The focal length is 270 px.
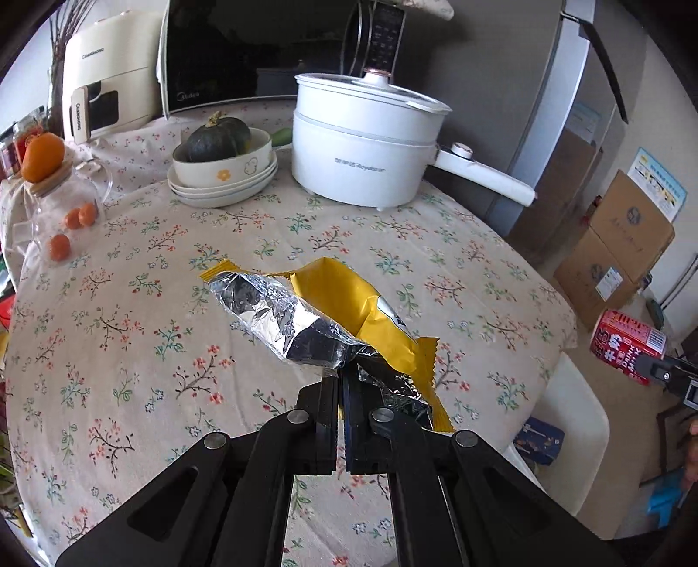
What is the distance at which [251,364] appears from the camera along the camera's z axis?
214 millimetres

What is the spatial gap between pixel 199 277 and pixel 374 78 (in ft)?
1.188

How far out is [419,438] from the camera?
6.2 centimetres

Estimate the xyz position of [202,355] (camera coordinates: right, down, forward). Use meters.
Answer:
(-0.123, 0.054, 0.210)

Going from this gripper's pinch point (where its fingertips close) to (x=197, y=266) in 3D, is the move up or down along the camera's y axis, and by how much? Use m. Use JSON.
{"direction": "up", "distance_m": 0.067}

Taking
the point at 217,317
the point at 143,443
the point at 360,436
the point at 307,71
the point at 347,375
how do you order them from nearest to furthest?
the point at 360,436
the point at 347,375
the point at 143,443
the point at 217,317
the point at 307,71

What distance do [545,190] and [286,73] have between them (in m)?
0.606

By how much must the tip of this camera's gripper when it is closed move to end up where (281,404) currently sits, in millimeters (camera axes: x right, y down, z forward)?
(-47, 53, 67)

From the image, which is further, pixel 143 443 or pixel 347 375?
pixel 143 443

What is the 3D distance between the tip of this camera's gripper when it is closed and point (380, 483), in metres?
0.118

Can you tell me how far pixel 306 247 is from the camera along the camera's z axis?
0.317 metres

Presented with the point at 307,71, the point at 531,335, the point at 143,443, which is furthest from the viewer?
the point at 307,71

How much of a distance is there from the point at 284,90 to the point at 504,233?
55.7cm

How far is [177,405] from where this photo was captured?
17.7 centimetres

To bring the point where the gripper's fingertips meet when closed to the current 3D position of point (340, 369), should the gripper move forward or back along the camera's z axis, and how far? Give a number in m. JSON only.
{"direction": "back", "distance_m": 0.030}

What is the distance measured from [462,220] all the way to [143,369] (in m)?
0.508

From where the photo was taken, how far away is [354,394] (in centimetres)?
8.6

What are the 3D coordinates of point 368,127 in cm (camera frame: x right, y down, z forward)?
(3.4, -20.5, 28.2)

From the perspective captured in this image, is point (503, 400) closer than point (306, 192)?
Yes

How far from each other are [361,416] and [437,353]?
194 mm

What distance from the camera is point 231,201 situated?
13.20 inches

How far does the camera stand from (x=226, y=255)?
0.955 ft

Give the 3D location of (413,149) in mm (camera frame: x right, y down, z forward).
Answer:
(97, -195, 314)

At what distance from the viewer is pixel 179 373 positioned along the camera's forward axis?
19.5 cm

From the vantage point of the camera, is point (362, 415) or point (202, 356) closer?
point (362, 415)

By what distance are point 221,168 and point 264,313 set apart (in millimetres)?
282

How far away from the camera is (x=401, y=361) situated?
10.2cm
